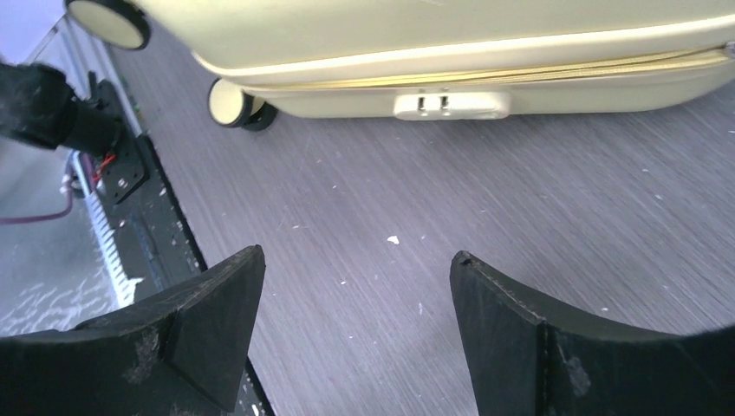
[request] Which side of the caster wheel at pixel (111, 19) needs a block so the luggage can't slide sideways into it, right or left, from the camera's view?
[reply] right
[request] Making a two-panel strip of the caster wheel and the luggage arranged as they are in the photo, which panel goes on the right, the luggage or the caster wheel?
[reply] the luggage
